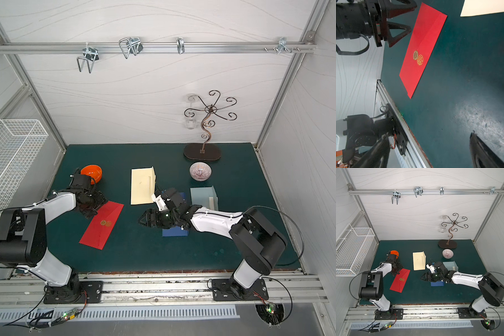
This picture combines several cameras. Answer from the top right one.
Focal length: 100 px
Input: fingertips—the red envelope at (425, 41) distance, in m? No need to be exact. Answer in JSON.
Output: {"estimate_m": 0.21}
